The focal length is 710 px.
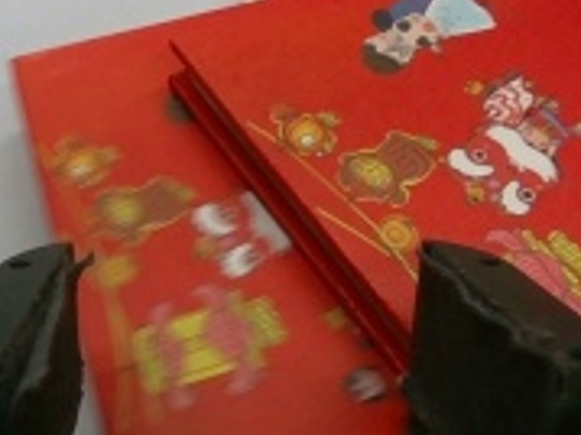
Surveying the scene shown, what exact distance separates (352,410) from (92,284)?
1.77 inches

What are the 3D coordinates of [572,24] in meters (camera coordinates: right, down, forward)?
(0.063, -0.044, 0.172)

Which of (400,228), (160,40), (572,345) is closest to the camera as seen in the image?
(572,345)

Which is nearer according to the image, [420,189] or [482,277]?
[482,277]

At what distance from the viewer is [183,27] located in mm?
160

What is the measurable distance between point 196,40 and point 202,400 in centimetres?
8.5

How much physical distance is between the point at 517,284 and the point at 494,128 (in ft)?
0.21

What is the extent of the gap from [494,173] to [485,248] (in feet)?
0.07

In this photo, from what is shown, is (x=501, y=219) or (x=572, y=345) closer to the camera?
(x=572, y=345)

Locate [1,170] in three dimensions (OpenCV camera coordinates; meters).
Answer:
(-0.069, -0.011, 0.162)

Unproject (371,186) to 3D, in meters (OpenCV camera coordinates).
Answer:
(0.014, -0.005, 0.127)

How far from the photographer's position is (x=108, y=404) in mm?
97

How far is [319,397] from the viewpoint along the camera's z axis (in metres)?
0.10

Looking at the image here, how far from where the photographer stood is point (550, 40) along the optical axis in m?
0.17

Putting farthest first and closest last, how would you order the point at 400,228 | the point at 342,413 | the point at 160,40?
the point at 160,40
the point at 400,228
the point at 342,413

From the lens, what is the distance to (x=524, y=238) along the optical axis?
0.12 metres

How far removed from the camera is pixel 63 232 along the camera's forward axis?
11.8 cm

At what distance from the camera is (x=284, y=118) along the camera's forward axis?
0.14m

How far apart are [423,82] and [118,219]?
0.07 m

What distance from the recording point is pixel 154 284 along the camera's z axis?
112mm

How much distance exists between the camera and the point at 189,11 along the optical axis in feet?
0.64

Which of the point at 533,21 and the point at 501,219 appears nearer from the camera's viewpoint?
the point at 501,219

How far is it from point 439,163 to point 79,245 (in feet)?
0.22
